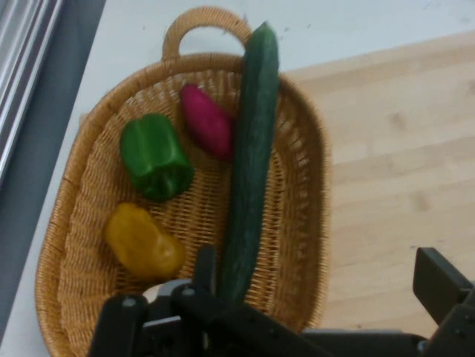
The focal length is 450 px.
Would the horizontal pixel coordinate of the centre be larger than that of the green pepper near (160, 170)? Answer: Yes
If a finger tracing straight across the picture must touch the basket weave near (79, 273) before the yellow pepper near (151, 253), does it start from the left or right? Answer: Left
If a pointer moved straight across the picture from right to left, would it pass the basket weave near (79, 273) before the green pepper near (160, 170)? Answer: No
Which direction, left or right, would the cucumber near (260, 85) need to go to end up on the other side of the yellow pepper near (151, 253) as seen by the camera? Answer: Left
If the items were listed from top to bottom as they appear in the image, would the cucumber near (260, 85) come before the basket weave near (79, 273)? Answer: Yes
